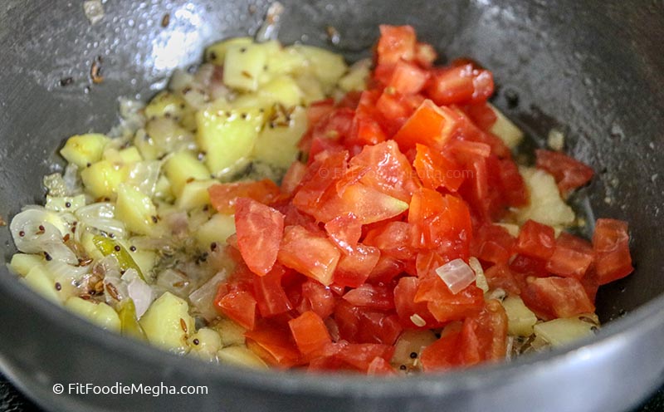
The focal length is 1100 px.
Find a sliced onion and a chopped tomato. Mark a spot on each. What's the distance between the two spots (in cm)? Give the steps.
Sliced onion: at (207, 296), depth ≈ 29.1 cm
Chopped tomato: at (258, 234), depth ≈ 28.2 cm
Offset in the image plane ≈ 2.2 cm
Depth offset = 29.1 - 28.2 = 0.9 cm
Straight-line distance = √(offset in the image plane² + depth offset²) = √(2.2² + 0.9²) = 2.4 cm
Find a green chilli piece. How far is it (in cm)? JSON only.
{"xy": [117, 252], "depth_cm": 29.0}
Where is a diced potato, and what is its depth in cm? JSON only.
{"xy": [227, 136], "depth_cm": 32.7}
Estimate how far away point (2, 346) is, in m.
0.237
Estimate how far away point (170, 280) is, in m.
0.295
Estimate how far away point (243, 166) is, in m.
0.329
